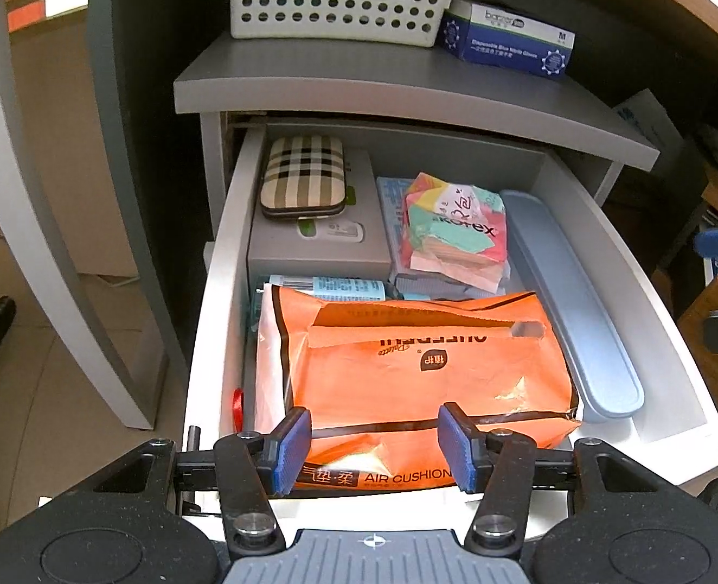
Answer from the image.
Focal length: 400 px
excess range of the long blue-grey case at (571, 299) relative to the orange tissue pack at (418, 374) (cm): 13.8
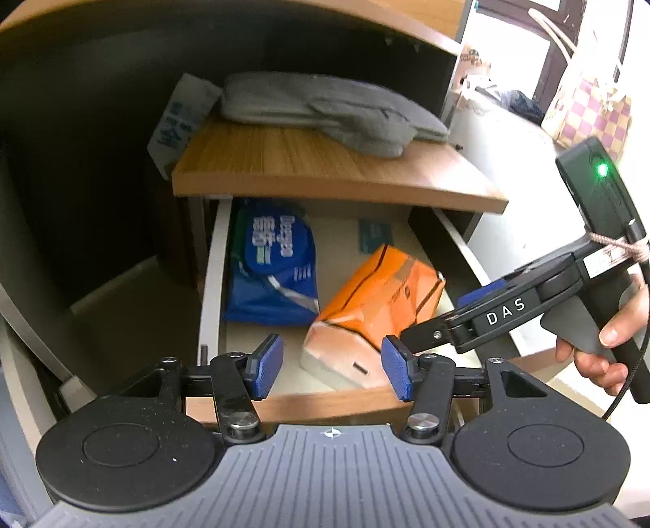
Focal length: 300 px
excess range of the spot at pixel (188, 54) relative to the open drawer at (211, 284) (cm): 30.0
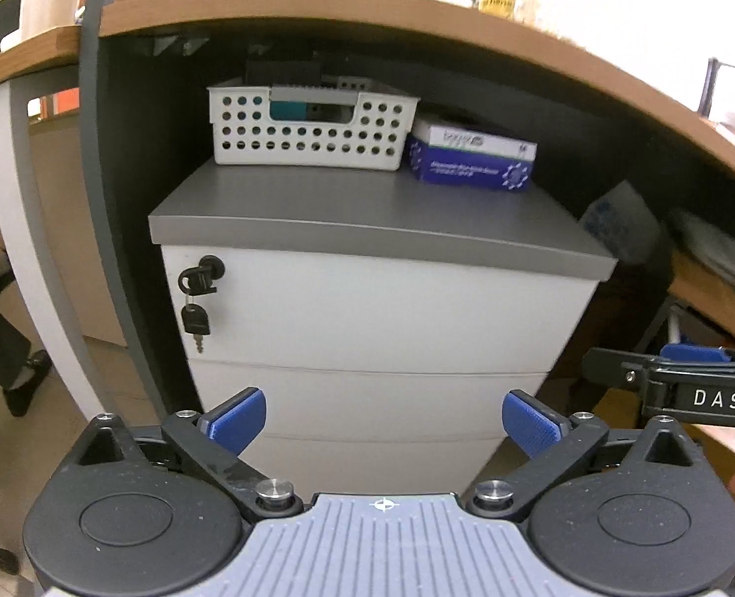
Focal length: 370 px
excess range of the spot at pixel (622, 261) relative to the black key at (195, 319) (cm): 55.4
